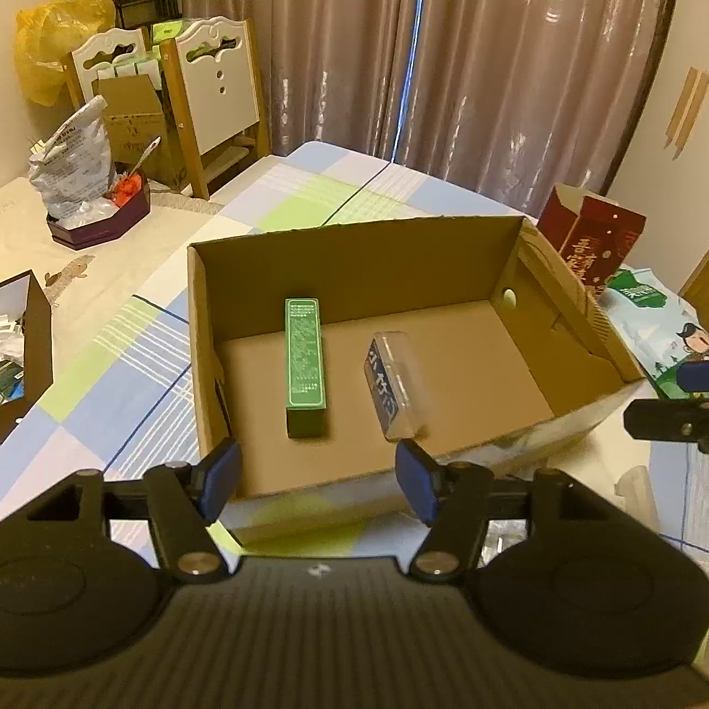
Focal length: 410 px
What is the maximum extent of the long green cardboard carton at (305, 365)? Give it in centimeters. 12.7 cm
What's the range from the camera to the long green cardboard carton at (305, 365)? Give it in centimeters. 33.4 cm
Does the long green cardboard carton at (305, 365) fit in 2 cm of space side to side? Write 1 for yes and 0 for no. 0
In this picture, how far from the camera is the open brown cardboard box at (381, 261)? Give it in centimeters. 37.7 cm
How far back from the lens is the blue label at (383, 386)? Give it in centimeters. 34.6 cm
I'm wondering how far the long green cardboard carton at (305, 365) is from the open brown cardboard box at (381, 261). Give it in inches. 5.0 in
